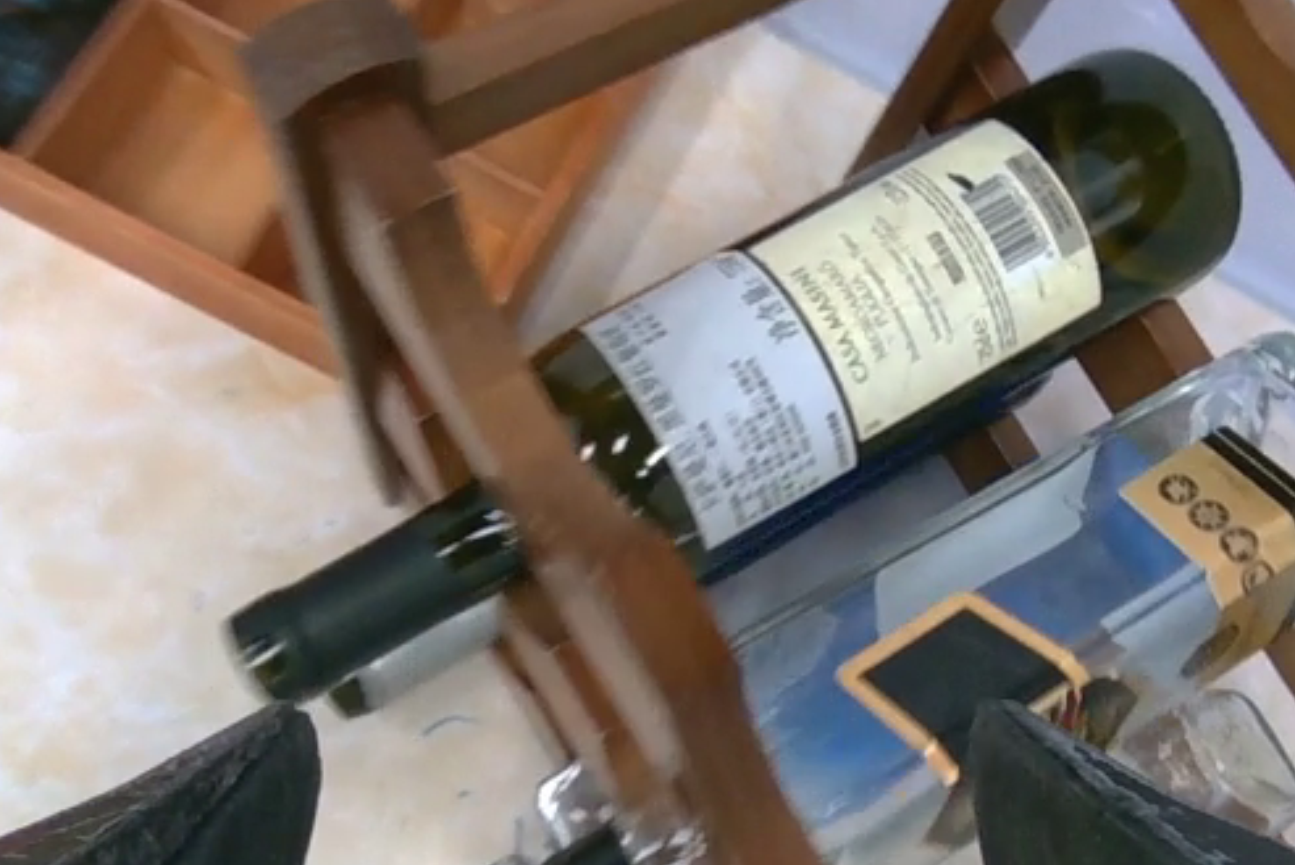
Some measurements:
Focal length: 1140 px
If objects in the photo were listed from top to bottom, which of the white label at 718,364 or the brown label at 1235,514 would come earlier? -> the white label
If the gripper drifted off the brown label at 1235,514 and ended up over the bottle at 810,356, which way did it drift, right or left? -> left
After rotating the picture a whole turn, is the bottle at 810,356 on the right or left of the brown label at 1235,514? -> left
